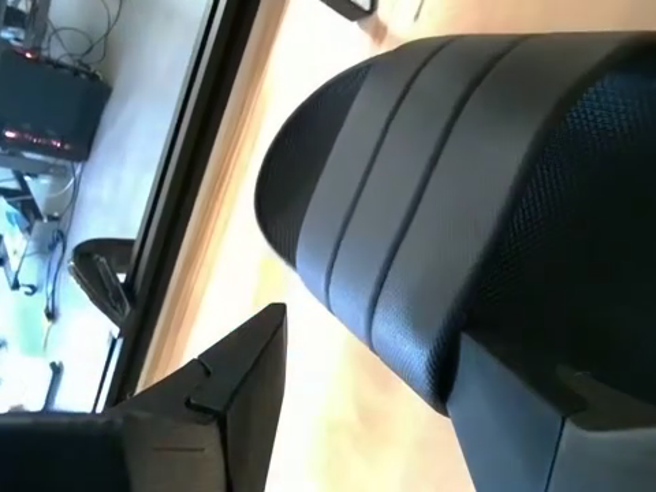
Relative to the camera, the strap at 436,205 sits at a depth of 0.10 m.
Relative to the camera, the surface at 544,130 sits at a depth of 0.09 m.
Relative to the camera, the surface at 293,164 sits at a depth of 0.14 m.
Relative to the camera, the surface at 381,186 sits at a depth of 0.11 m.
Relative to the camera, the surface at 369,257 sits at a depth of 0.11 m.
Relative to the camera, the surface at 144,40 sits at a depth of 2.27 m.
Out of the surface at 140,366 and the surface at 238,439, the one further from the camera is the surface at 140,366.
